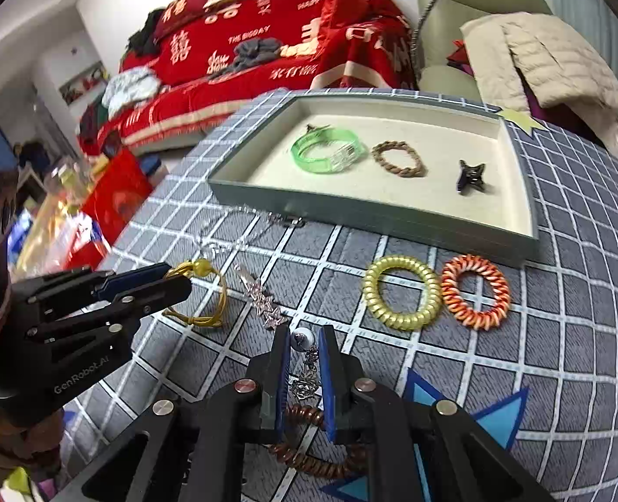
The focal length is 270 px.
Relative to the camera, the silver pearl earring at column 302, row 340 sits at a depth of 0.129 metres.
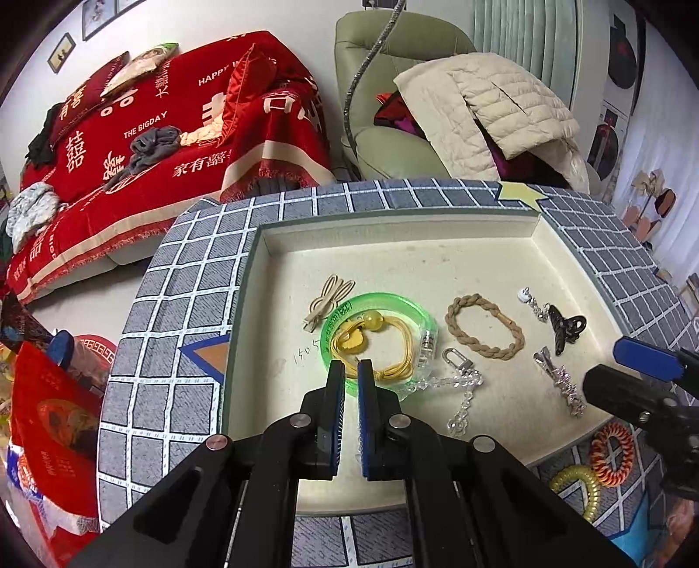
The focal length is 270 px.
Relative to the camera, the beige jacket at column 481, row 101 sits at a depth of 0.444 metres.
